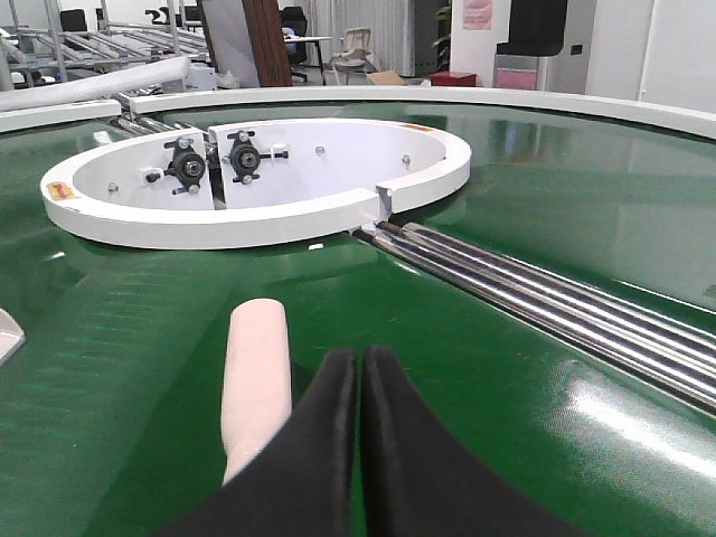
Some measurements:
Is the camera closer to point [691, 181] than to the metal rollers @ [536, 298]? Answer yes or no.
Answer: No
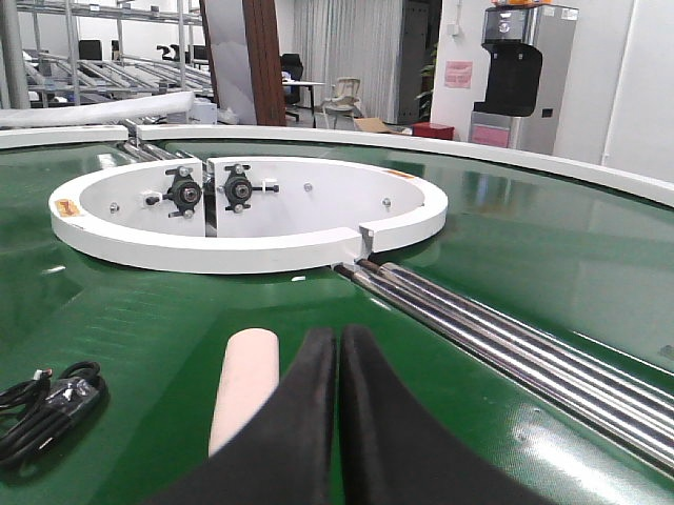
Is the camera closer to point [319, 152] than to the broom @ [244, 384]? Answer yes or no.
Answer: No
